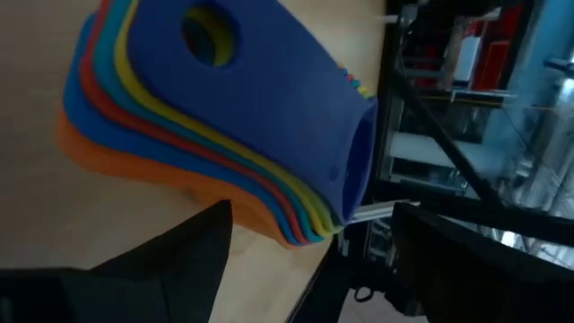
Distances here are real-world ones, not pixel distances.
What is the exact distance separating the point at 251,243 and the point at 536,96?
14.949ft

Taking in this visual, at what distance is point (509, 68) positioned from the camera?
340.1cm

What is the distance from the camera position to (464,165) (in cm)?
49.3

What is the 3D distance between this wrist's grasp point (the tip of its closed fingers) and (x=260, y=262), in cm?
14.3

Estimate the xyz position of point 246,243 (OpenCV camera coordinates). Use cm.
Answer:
(-3.1, 5.6, 20.6)

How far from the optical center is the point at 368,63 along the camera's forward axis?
1.403 feet

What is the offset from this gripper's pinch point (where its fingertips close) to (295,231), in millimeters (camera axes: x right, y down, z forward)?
(-8, 6, 2)

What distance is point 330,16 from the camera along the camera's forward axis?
0.843 feet

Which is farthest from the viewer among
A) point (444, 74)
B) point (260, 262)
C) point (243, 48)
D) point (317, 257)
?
point (444, 74)

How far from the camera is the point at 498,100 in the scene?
3.57 metres

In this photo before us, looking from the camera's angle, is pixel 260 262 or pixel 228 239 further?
pixel 260 262

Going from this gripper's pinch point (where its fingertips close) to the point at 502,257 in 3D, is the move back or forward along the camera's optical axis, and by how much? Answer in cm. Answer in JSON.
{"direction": "back", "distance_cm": 4.4}

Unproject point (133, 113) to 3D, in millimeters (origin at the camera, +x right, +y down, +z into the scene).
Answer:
(-33, -11, 62)

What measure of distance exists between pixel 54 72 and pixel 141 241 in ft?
0.24

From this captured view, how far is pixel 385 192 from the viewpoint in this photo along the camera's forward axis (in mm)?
581

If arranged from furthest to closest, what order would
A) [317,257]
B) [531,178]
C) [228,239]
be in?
[531,178] > [317,257] > [228,239]

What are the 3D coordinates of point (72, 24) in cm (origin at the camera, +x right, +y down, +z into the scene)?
(-6.4, -4.1, 8.4)

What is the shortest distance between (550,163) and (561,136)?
0.35 m

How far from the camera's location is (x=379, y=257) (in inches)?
27.79

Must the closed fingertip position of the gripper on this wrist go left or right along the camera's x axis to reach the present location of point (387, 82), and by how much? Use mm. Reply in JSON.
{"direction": "right", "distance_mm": 164}

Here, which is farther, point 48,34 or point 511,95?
point 511,95

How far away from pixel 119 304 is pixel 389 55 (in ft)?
1.77

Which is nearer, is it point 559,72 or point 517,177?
point 559,72

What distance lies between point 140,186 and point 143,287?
7.5 cm

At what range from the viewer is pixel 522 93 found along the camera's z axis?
11.581 ft

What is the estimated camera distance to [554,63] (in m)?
3.31

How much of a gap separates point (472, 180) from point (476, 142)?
13.447 feet
